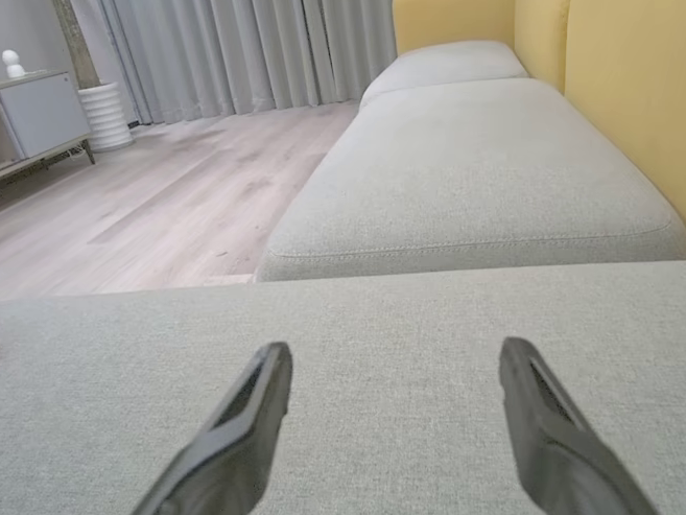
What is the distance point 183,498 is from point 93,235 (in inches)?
83.00

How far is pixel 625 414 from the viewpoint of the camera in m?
0.27

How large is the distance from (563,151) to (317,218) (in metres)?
0.40

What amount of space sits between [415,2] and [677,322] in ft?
9.35

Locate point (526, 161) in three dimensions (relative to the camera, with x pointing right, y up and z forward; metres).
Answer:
(0.272, 0.141, 0.759)

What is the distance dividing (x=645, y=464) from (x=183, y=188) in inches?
91.09

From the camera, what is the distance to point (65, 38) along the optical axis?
10.791ft

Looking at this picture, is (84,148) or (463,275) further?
(84,148)

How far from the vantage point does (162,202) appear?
2224 millimetres

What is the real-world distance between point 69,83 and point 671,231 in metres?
3.14

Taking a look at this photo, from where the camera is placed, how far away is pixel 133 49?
3954mm

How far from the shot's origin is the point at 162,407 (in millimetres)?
349

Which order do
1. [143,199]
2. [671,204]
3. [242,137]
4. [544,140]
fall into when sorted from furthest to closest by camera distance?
[242,137]
[143,199]
[544,140]
[671,204]

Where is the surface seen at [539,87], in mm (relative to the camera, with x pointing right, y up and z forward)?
(513, 443, 1356)

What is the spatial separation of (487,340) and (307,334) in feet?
0.45

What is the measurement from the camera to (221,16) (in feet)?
12.33

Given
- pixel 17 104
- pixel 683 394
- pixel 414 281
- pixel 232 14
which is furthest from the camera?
pixel 232 14

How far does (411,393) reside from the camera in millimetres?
314

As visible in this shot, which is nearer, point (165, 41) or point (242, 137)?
point (242, 137)

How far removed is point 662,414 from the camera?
26.6cm

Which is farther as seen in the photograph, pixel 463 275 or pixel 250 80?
pixel 250 80

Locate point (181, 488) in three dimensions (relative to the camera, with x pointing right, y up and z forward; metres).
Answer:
(-0.023, -0.032, 0.071)

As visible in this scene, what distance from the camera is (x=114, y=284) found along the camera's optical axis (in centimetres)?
153.3
